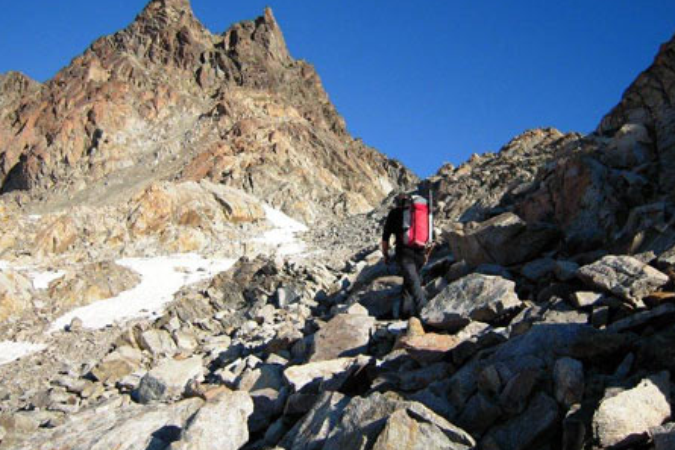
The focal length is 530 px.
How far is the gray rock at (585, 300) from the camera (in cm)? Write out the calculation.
Opposite edges: (570, 298), (603, 298)
Real span ~ 37.7 cm
Span in pixels = 603 - 570 = 33 px
Distance = focal length * real span / span in pixels = 530 * 37.7 / 33 = 605.5 cm
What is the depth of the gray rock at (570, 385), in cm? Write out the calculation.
Opposite edges: (567, 356), (567, 407)
Real span ~ 37.8 cm
Span in pixels = 407 - 356 = 51 px
Distance = focal length * real span / span in pixels = 530 * 37.8 / 51 = 392.8 cm
